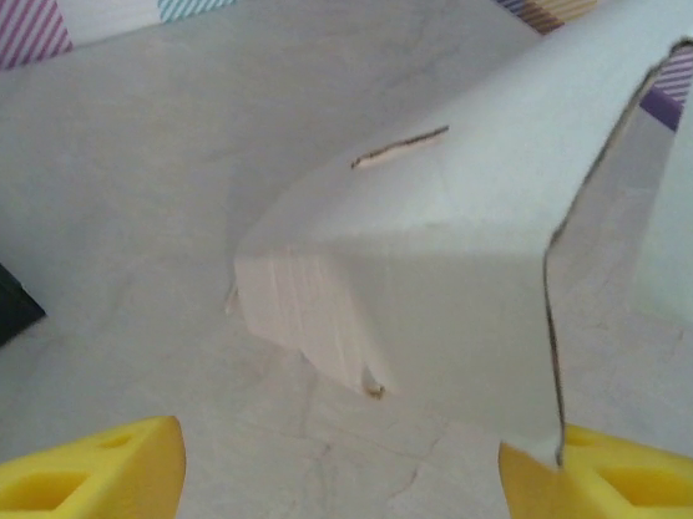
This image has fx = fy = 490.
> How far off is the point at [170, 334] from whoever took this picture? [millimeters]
That's 319 millimeters.
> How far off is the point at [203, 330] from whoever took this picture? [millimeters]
That's 324 millimeters.
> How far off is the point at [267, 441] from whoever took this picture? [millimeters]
That's 292 millimeters.
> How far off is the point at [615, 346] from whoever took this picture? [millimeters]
That's 361 millimeters.
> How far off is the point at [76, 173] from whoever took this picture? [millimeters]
That's 376 millimeters.
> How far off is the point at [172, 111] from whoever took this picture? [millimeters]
That's 425 millimeters.
